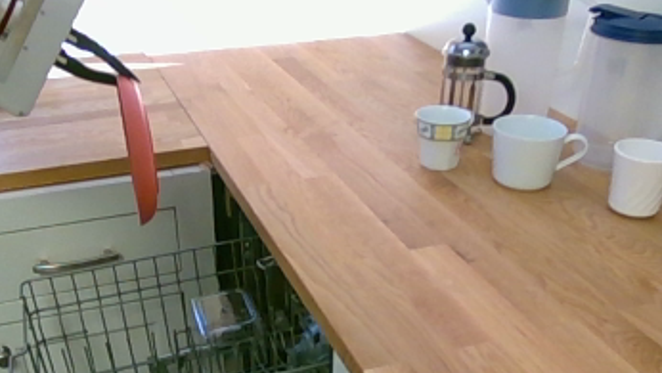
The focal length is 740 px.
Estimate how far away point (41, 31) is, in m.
0.855
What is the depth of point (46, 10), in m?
0.848
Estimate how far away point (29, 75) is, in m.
0.872
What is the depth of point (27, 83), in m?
0.875
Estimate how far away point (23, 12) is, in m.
0.842
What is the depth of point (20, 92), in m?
0.877
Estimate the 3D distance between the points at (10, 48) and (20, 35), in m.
0.019
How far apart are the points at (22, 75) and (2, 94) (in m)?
0.032
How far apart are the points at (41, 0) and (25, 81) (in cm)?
9.3
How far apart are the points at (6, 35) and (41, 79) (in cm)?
6.2
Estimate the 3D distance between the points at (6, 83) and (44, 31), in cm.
7.5
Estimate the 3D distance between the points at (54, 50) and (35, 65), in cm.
2.9
